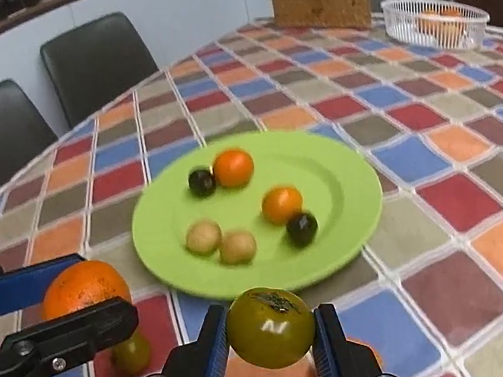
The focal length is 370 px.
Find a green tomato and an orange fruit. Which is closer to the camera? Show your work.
Green tomato: at (269, 325), depth ≈ 10.9 cm
Orange fruit: at (282, 202), depth ≈ 29.2 cm
Comparison: 10.9 < 29.2
Closer: green tomato
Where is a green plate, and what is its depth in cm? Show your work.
Position in the image: (339, 186)
Endpoints: (131, 228), (381, 198)
Size in pixels = √((381 − 131)² + (228 − 198)²) = 252 px
Physical size ≈ 21.3 cm
Depth = focal length × physical size ÷ size in pixels = 370 × 21.3 ÷ 252 = 31.3 cm
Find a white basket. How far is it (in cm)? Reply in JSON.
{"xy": [411, 19], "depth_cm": 66.3}
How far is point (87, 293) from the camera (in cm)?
12.9
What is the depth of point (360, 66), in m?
0.59
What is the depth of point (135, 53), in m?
1.09
